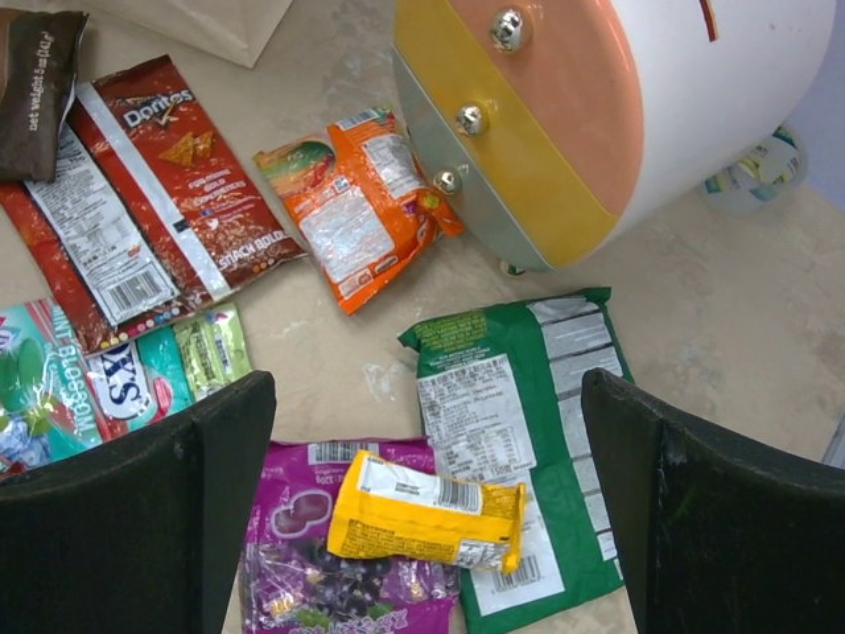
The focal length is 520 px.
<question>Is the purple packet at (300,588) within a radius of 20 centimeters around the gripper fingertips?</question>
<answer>No</answer>
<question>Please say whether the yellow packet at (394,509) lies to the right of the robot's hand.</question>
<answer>No</answer>
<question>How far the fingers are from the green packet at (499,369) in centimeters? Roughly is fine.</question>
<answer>26</answer>
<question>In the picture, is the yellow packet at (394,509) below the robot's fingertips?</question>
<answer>Yes</answer>
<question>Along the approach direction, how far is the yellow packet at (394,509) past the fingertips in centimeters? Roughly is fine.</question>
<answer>3</answer>
